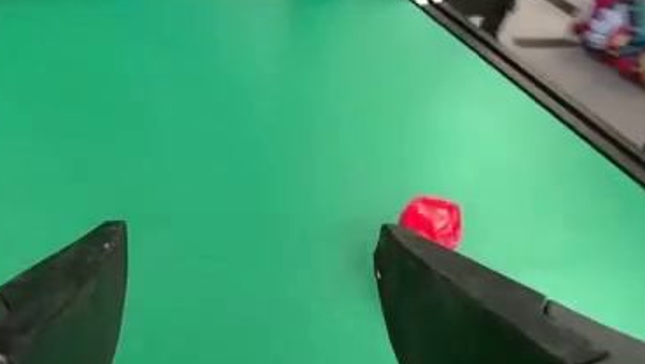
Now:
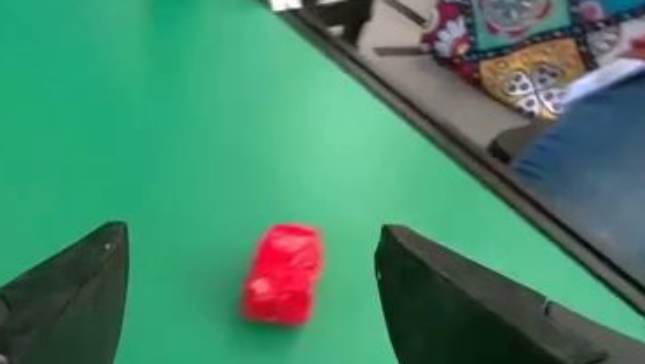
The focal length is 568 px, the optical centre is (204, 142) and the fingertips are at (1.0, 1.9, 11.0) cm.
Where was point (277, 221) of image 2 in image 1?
[415, 195]
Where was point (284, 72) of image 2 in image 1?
[422, 64]
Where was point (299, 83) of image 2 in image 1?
[438, 74]
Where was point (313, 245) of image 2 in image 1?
[452, 216]
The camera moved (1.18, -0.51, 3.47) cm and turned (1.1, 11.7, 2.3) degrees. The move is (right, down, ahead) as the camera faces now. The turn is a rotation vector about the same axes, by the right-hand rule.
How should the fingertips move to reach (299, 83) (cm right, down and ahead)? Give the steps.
Same point in image 1: (438, 74)
Lens distortion: small
With the camera's turn undone = (438, 74) rotated by (-1.1, -11.7, -2.3) degrees = (308, 82)
Parallax in x = 308 - 299 = 9 px, too small to triangulate
Estimated depth ≈ 29.4 cm
Right of the camera = (x - centre x) · depth / focal length = (299 - 204) · 29.4 / 568 = 4.9 cm
Down from the camera = (y - centre y) · depth / focal length = (83 - 142) · 29.4 / 568 = -3.1 cm
Offset = (right, down, depth) - fingertips = (4.9, -3.1, 29.4) - (1.0, 1.9, 11.0) = (3.9, -5.0, 18.4) cm
Between the fingers? no
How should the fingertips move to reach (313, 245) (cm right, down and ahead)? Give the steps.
Same point in image 1: (452, 216)
Lens distortion: small
With the camera's turn undone = (452, 216) rotated by (-1.1, -11.7, -2.3) degrees = (327, 215)
Parallax in y = 215 - 245 = -30 px
Pixels from centre = 215 - 142 = 73 px
Depth = (focal length · move down - pixels from centre · move ahead) / parallax = (568 · (-0.51) - 73 · 3.47) / (-30) = (-289.68 - 253.31) / (-30) = -542.99 / (-30) = 18.1 cm
Right of the camera = (x - centre x) · depth / focal length = (313 - 204) · 18.1 / 568 = 3.5 cm
Down from the camera = (y - centre y) · depth / focal length = (245 - 142) · 18.1 / 568 = 3.3 cm
Offset = (right, down, depth) - fingertips = (3.5, 3.3, 18.1) - (1.0, 1.9, 11.0) = (2.5, 1.4, 7.1) cm
Between the fingers? no
